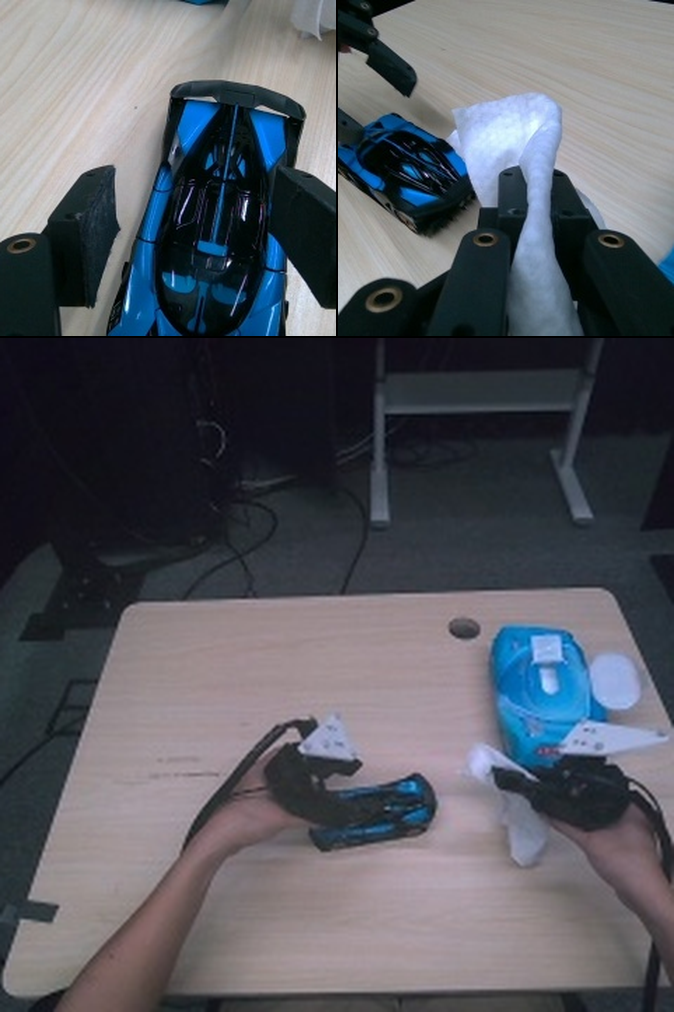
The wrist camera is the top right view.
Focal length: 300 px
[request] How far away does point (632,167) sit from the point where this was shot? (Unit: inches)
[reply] 8.6
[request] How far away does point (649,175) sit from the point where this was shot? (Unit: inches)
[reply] 8.4
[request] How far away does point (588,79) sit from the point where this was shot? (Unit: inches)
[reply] 12.0
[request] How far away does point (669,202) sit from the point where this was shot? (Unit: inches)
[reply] 7.7
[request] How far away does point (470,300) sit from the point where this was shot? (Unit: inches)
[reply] 2.0
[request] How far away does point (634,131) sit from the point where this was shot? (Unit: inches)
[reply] 9.6
